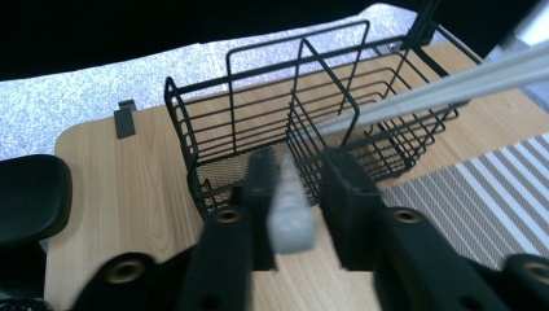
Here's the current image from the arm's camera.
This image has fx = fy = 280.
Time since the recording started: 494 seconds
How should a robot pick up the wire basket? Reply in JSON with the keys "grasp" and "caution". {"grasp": "close the fingers around a wire on the top rim", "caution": "lift slowly and keep the basket level so the fingers don't snag in the wires"}
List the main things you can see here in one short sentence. I can see a black wire basket, a wooden tabletop, a striped mat, some white stick-like objects, a speckled floor and dark gripper fingers.
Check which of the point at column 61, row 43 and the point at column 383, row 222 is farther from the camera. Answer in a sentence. For the point at column 61, row 43 versus the point at column 383, row 222, the deeper object is the point at column 61, row 43.
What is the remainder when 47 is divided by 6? The remainder is 5.
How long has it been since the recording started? It has been 494 seconds since the recording started.
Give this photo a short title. Gripper above a wire basket
